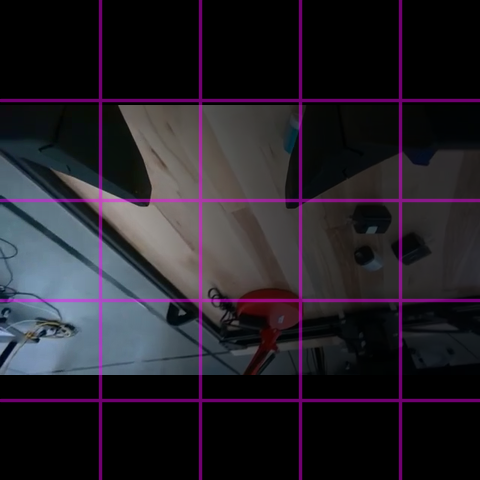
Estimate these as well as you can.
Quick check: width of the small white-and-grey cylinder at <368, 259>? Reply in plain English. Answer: Around 3.2 centimetres, I'd say.
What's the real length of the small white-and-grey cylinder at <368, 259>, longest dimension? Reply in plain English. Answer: Probably 5.0 centimetres.
